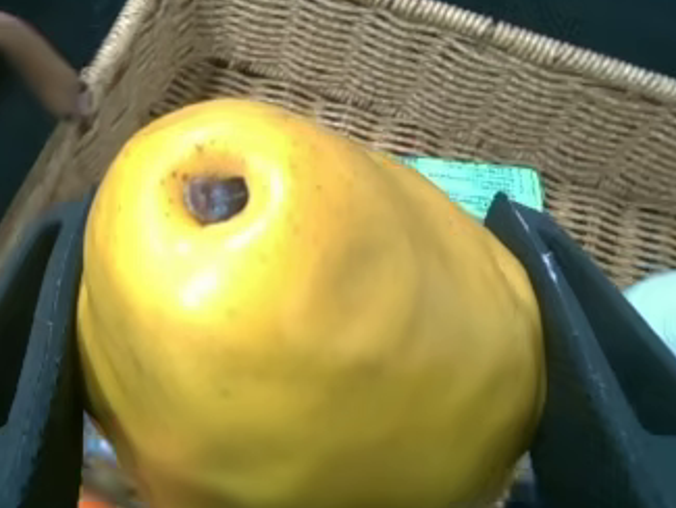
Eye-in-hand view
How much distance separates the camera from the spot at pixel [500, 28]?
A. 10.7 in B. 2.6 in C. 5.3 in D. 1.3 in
A
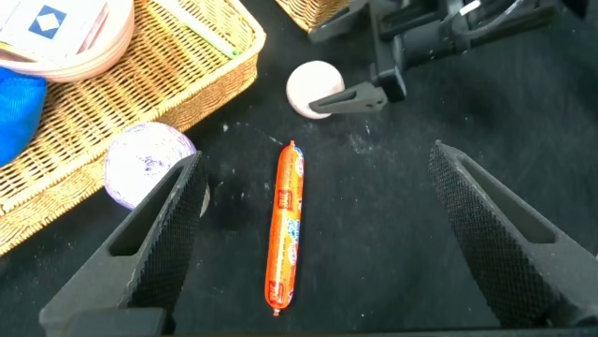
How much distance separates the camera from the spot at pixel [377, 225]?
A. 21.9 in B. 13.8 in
B
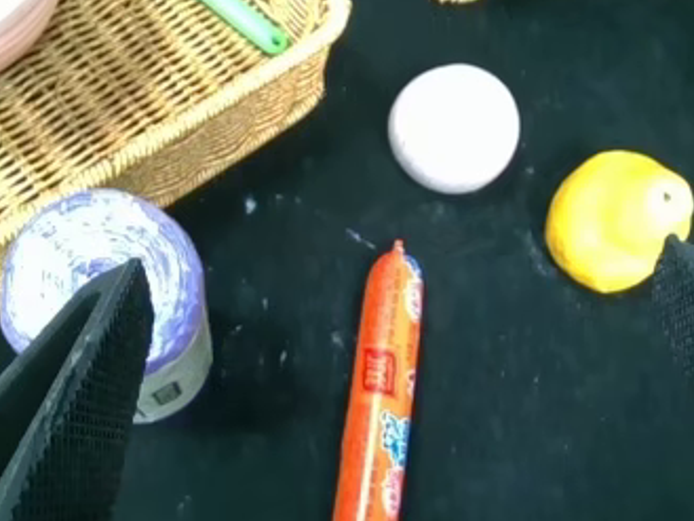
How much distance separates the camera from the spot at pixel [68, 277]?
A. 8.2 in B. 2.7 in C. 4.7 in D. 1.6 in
A
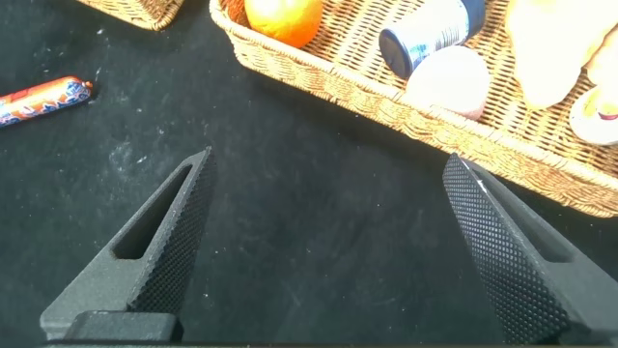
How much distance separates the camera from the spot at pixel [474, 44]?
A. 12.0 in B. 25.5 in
A
